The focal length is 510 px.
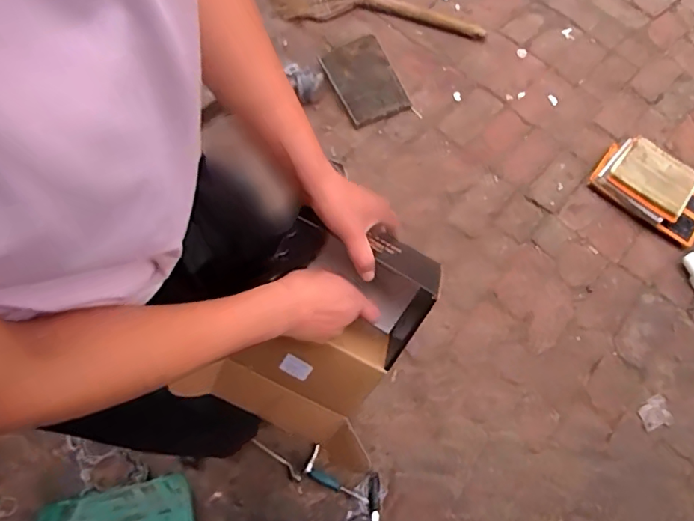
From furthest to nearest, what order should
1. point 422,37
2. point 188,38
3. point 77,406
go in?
1. point 422,37
2. point 77,406
3. point 188,38

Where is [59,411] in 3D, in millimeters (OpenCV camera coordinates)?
(-196, 105, 372)

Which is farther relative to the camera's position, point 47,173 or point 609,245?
point 609,245

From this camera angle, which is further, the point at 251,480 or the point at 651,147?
the point at 651,147

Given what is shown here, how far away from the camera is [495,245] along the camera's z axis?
147.8cm

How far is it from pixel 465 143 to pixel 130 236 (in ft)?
4.798

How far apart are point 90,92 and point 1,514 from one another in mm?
1303

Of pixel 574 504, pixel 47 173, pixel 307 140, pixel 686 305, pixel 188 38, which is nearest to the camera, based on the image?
pixel 47 173

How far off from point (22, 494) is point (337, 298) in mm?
1100

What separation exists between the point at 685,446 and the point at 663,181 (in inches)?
30.07

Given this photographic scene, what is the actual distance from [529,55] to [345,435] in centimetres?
159.5

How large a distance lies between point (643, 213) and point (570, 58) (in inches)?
26.41

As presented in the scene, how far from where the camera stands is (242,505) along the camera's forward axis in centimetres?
119.2

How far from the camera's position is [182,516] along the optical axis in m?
1.144

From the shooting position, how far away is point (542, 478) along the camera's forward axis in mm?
1183

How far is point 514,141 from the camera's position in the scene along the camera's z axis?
1.636 metres

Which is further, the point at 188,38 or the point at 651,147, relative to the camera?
the point at 651,147

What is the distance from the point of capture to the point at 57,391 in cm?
37.4

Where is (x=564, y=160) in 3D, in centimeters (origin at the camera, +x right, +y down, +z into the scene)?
(70.3, -32.0, 158.7)

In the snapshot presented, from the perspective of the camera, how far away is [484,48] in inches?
69.32

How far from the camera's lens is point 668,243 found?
4.748ft

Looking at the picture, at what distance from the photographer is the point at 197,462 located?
4.034 feet

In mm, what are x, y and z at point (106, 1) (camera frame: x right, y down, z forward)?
(-107, -116, 253)
